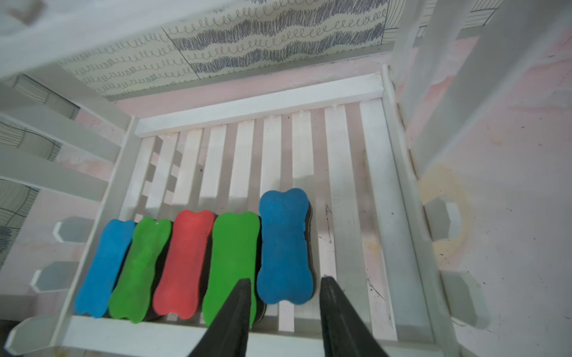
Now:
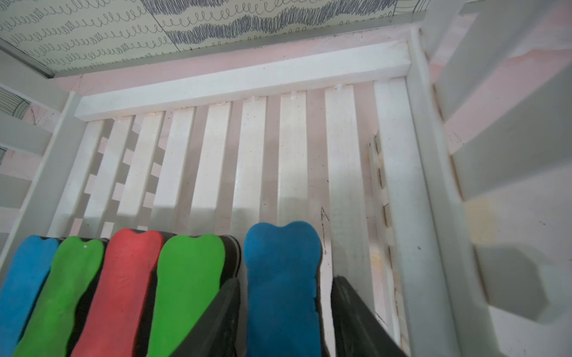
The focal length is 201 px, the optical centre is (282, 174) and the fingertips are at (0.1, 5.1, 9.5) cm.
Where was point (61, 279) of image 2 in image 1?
[141, 246]
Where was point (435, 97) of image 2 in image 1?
[399, 112]
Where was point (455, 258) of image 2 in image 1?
[413, 216]
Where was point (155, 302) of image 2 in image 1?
[211, 257]
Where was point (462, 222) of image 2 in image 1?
[415, 192]
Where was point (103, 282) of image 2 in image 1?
[173, 245]
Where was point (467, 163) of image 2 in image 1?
[417, 151]
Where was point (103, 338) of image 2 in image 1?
[177, 281]
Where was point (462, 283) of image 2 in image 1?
[417, 229]
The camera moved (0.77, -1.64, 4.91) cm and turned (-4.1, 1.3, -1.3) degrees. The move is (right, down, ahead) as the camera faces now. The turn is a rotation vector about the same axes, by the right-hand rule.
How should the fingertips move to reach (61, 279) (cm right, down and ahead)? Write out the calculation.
Same point in image 1: (141, 246)
Lens distortion: small
Corrected for the turn = (141, 246) rotated by (4.1, -1.3, 1.3) degrees = (136, 228)
Parallax in x = 136 − 61 = 75 px
Pixels from centre = 136 − 282 = -146 px
Depth = (focal length × move right − pixels from centre × move ahead) ÷ parallax = (201 × 0.77 − (-146) × 4.91) ÷ 75 = (154.77 − (-716.86)) ÷ 75 = 871.63 ÷ 75 = 11.6 cm
Right of the camera ≈ -12.8 cm
Down from the camera ≈ 5.7 cm
Offset = (right, down, depth) − fingertips = (-12.8, 5.7, 11.6) − (0.1, 5.1, 9.5) = (-12.9, 0.6, 2.1) cm
Between the fingers? no
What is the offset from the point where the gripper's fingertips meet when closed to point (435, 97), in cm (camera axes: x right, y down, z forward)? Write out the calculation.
Same point in image 1: (399, 112)
Lens distortion: small
Corrected for the turn = (399, 112) rotated by (4.1, -1.3, 1.3) degrees = (397, 99)
Parallax in x = 397 − 435 = -38 px
Pixels from centre = 397 − 282 = 115 px
Depth = (focal length × move right − pixels from centre × move ahead) ÷ parallax = (201 × 0.77 − 115 × 4.91) ÷ (-38) = (154.77 − 564.65) ÷ (-38) = -409.88 ÷ (-38) = 10.8 cm
Right of the camera ≈ 8.2 cm
Down from the camera ≈ -3.9 cm
Offset = (right, down, depth) − fingertips = (8.2, -3.9, 10.8) − (0.1, 5.1, 9.5) = (8.1, -9.0, 1.3) cm
Between the fingers? no
